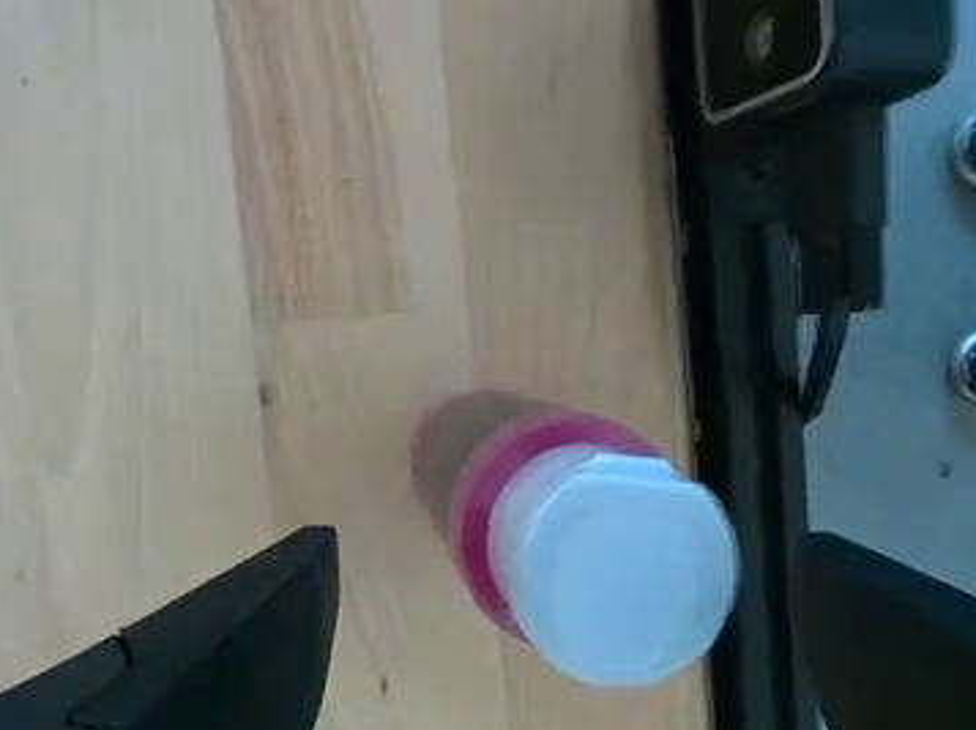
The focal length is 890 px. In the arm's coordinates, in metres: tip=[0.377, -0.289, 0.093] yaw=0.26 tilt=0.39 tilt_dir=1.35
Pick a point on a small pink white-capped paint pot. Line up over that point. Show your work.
Small pink white-capped paint pot: at (583, 548)
Where the gripper would land: (563, 568)
Offset right in the image ≈ 0.000 m
Offset up in the image ≈ 0.003 m
Image right, in the arm's axes = (cos(yaw), sin(yaw)) = (cos(0.26), sin(0.26)) = (0.966, 0.257)
Image up, in the arm's axes = (-sin(yaw), cos(yaw)) = (-0.257, 0.966)
Move = offset right × image right + offset up × image up = 0.000 × (0.966, 0.257) + 0.003 × (-0.257, 0.966) = (-0.001, 0.003) m
New position = tip + move = (0.377, -0.289) + (-0.001, 0.003) = (0.376, -0.286) m
Length of the move = √((-0.001)² + 0.003²) = 0.003 m
Lined up before moving (within 0.02 m)? 0.003 < 0.02, so yes
